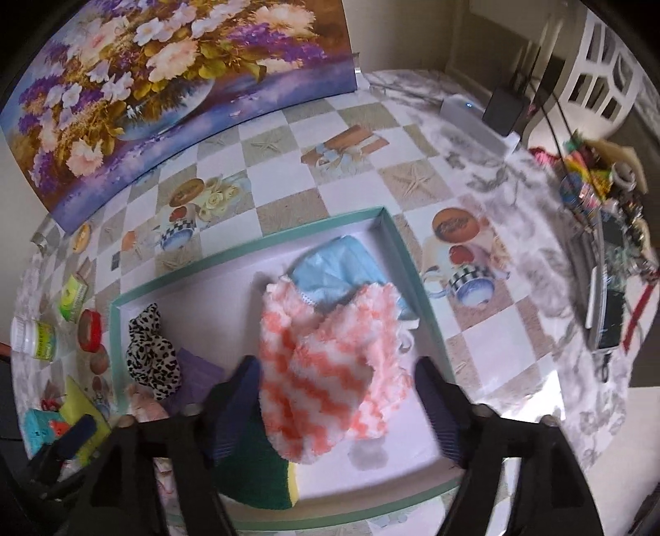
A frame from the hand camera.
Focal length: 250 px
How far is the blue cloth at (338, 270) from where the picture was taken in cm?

19.1

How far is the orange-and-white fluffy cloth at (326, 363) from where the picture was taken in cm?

12.9

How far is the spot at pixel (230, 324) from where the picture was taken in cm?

20.3

